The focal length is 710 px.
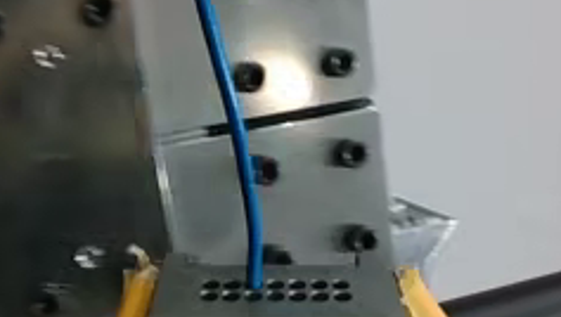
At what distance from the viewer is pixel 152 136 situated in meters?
0.211

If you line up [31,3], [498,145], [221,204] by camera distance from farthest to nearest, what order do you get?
1. [498,145]
2. [221,204]
3. [31,3]

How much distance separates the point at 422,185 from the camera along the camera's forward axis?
284 millimetres

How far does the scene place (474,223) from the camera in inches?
11.55

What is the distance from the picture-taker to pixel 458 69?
10.98 inches

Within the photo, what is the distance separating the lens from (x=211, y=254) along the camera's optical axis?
8.82 inches

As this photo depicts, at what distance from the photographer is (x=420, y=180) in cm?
28.3

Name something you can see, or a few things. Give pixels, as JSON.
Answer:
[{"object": "dark grey connector", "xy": [278, 313]}, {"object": "blue cable", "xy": [226, 93]}]

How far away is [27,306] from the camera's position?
0.677ft

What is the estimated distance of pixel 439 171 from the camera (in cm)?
28.5

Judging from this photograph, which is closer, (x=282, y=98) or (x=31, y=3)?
(x=31, y=3)

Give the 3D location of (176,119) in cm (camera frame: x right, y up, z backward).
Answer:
(-3.2, 1.2, -21.7)

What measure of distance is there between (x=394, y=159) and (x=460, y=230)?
44mm

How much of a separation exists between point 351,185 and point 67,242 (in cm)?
9.2

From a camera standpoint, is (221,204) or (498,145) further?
(498,145)

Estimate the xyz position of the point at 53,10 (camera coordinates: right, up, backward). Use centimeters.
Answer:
(-6.3, 4.1, -19.9)

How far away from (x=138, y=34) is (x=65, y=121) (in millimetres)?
33

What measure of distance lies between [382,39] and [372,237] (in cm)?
7.5
